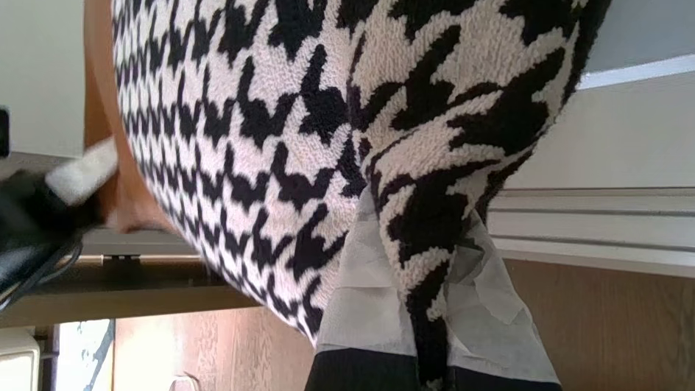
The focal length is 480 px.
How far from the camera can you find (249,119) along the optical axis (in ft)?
0.614

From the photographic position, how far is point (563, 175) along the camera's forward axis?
0.691 metres

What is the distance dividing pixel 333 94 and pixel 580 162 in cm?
62.9

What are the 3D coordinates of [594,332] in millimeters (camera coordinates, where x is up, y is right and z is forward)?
(-212, 383, 706)

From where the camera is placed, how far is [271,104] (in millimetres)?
175

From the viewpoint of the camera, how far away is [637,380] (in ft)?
2.139

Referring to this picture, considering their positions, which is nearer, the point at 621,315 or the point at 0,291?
the point at 0,291

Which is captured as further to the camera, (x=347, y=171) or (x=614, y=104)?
(x=614, y=104)

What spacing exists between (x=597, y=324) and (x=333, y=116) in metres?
0.715

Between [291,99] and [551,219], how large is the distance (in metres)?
0.627

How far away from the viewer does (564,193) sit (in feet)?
2.247

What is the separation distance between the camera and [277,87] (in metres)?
0.171

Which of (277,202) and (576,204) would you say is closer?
(277,202)

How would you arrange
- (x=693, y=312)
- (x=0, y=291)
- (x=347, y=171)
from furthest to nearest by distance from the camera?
(x=693, y=312) > (x=0, y=291) > (x=347, y=171)

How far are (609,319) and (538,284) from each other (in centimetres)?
12.3

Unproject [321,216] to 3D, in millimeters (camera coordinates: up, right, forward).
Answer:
(-7, -9, 158)

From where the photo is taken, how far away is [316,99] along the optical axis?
6.08 inches

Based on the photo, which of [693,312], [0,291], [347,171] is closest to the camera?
[347,171]

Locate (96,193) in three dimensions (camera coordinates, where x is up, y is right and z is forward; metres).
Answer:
(0.001, -0.188, 0.362)

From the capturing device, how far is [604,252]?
2.078ft

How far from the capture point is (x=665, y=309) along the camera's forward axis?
0.637m

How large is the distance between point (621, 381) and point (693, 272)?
0.701ft

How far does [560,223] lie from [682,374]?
0.851ft
